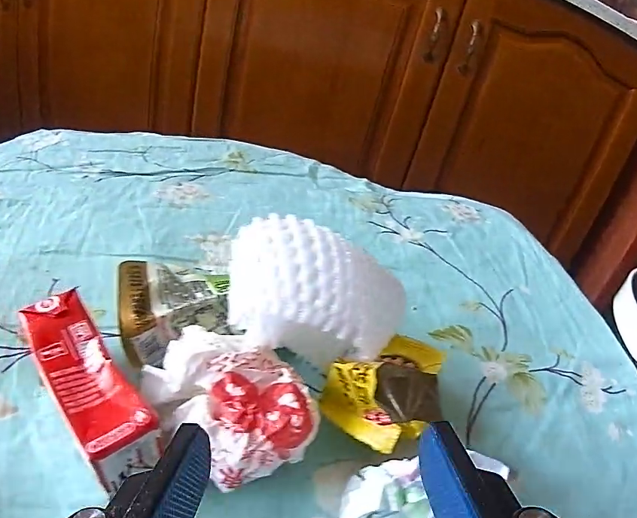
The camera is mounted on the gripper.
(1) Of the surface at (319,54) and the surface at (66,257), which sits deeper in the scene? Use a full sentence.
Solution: Given the surface at (319,54) and the surface at (66,257), the farther one from the lens is the surface at (319,54).
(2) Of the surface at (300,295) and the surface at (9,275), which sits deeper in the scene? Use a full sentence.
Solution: Given the surface at (300,295) and the surface at (9,275), the farther one from the lens is the surface at (9,275).
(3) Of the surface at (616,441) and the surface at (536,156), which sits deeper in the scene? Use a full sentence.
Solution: Given the surface at (616,441) and the surface at (536,156), the farther one from the lens is the surface at (536,156).
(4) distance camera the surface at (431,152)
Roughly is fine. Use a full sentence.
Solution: The surface at (431,152) has a depth from the camera of 90 cm.
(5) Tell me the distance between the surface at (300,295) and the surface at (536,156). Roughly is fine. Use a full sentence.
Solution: The surface at (536,156) lies at a distance from the surface at (300,295) of about 86 cm.
